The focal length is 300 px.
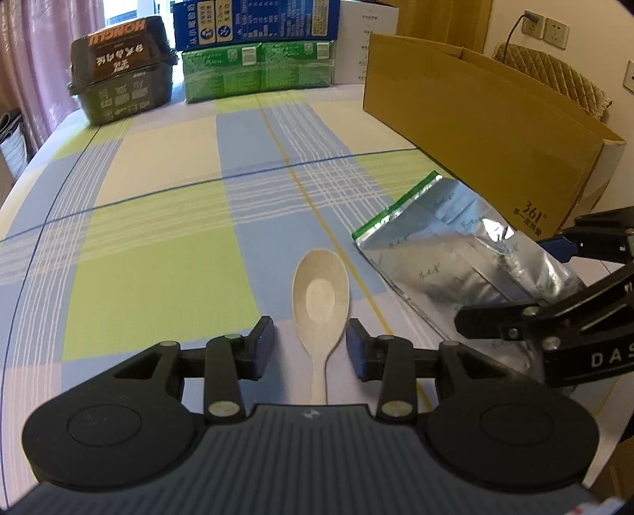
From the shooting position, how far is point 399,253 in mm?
189

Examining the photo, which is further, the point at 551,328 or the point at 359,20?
the point at 359,20

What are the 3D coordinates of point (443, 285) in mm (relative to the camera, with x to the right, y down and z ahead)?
(80, 19, 166)

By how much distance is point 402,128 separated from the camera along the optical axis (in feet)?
1.15

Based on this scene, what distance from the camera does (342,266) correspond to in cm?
18.3

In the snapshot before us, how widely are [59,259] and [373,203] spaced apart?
29.3 centimetres

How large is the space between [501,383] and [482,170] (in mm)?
263

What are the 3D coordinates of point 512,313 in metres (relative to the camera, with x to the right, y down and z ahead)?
(0.091, 0.027, 0.110)

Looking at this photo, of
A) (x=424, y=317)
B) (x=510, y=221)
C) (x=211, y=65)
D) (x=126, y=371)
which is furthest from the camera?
(x=211, y=65)

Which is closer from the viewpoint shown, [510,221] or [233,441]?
[233,441]

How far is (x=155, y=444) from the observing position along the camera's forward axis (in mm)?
44

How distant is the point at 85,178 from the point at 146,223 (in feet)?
0.51

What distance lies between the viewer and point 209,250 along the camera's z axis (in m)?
0.21

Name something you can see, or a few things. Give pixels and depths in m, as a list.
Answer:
- cardboard box (495,134): 0.227 m

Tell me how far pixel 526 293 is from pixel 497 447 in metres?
0.11

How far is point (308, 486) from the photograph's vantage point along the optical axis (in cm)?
4.0

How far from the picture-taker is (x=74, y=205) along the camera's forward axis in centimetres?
24.4

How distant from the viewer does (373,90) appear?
1.227ft
